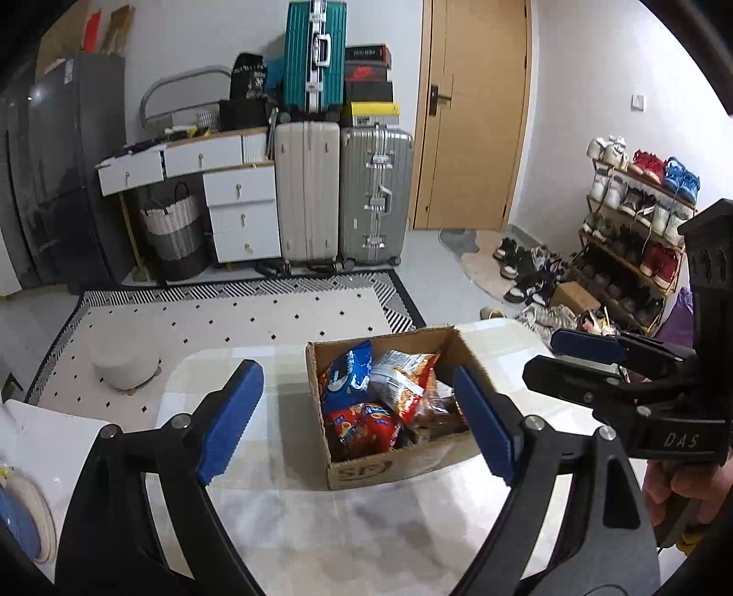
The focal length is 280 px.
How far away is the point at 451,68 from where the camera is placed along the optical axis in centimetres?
166.6

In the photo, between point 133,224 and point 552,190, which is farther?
point 552,190

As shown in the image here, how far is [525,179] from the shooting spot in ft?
7.846

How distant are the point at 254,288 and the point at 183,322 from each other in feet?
1.522

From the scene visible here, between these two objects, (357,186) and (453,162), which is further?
(453,162)

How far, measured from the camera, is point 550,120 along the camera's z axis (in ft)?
6.009

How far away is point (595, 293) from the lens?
1342 mm

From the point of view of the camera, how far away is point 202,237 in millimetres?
1615

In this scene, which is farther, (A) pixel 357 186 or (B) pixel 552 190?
(B) pixel 552 190

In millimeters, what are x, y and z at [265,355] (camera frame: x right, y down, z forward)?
(-183, 130, 510)

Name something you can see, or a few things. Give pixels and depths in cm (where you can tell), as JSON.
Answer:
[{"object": "white stool", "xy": [124, 362], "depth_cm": 98.1}, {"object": "door", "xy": [472, 115], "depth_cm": 195.5}, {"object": "silver-orange bag", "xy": [406, 374], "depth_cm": 33.4}, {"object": "blue cookie bag", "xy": [351, 374], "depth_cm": 32.7}, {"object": "shoe rack", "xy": [637, 229]}, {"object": "open cardboard box", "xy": [390, 468]}]

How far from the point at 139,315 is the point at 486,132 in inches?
118.56

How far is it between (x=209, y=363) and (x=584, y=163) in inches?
105.01

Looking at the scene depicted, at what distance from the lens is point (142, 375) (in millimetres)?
951

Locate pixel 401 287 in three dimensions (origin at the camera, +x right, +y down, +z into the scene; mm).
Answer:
(226, -5, 1576)

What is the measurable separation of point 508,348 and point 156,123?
7.897 ft

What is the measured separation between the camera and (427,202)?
7.736 ft

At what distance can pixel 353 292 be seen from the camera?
151.8cm
